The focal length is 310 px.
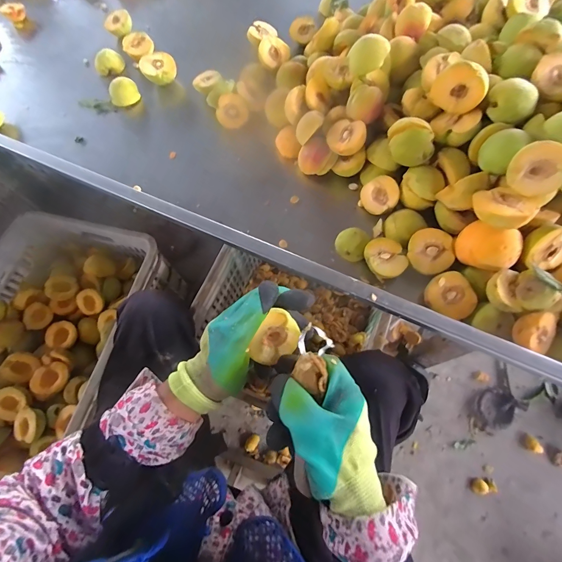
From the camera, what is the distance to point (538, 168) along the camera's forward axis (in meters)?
0.37

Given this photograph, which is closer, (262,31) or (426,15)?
(426,15)

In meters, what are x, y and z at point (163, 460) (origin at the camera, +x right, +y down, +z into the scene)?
(-0.117, 0.180, 0.312)

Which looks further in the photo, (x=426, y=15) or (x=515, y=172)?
(x=426, y=15)

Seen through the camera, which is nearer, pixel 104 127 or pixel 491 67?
pixel 491 67

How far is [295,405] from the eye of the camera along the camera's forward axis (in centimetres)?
26.4

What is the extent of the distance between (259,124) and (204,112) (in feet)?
0.45

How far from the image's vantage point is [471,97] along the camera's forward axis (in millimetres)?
428

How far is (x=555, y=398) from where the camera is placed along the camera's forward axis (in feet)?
2.52

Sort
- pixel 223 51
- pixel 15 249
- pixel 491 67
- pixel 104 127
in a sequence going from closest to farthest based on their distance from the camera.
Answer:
pixel 491 67 < pixel 104 127 < pixel 15 249 < pixel 223 51

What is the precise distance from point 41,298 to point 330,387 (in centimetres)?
74.1

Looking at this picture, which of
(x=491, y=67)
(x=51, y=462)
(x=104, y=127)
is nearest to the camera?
(x=51, y=462)

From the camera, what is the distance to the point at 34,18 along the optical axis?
2.657 feet

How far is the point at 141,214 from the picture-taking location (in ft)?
3.16

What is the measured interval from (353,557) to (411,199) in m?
0.44

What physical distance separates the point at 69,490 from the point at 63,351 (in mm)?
480

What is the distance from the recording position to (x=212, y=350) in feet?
0.97

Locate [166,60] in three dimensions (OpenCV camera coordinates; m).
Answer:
(-0.238, -0.456, 0.646)

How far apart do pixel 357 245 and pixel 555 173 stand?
0.786 ft

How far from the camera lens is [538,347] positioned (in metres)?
0.39

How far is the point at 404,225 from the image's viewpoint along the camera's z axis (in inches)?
18.52

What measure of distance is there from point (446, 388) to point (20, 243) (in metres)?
1.09

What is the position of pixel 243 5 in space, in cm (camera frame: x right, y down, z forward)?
(-10.5, -76.8, 87.2)
